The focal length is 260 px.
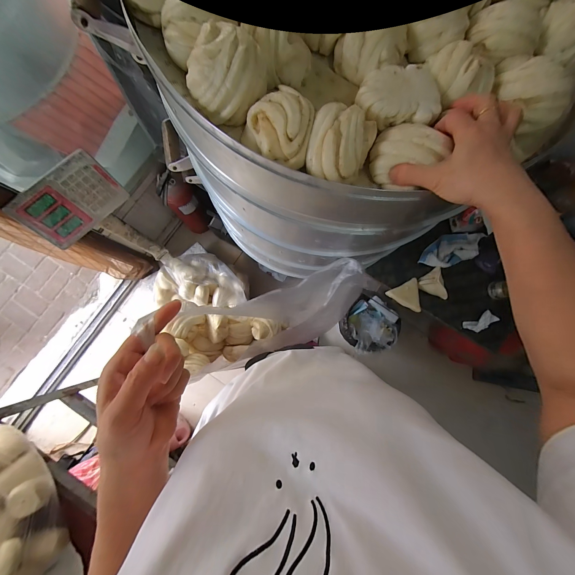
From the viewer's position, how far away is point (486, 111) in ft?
0.924

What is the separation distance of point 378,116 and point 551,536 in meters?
0.389

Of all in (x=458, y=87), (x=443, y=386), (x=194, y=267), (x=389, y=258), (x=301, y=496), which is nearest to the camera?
(x=301, y=496)

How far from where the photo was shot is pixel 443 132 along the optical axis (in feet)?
0.977

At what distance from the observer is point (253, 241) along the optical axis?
693 mm

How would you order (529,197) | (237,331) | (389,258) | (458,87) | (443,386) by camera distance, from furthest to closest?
(443,386) → (389,258) → (237,331) → (458,87) → (529,197)

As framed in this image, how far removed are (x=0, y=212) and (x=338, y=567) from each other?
91.0 cm

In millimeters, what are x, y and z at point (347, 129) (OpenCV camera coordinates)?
(67, -178, 288)

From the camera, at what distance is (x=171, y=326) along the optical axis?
1.963 feet

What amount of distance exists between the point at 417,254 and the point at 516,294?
64.9 centimetres

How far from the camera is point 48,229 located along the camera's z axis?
0.666 meters

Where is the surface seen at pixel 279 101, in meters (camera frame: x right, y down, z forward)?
(-0.009, -0.216, 0.297)

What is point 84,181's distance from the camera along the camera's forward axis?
2.190 ft

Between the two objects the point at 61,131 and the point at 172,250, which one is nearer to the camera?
the point at 61,131

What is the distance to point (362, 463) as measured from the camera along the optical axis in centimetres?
18.7

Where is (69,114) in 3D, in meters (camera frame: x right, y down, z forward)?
(-0.632, -0.502, 0.744)

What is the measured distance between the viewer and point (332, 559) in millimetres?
153

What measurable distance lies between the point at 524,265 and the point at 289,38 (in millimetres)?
368

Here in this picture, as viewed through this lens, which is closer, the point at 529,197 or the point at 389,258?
the point at 529,197

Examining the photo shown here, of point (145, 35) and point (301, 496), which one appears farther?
point (145, 35)

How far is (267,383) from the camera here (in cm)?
33.3

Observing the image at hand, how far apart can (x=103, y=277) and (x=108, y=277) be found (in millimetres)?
24

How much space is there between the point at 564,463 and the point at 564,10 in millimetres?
534
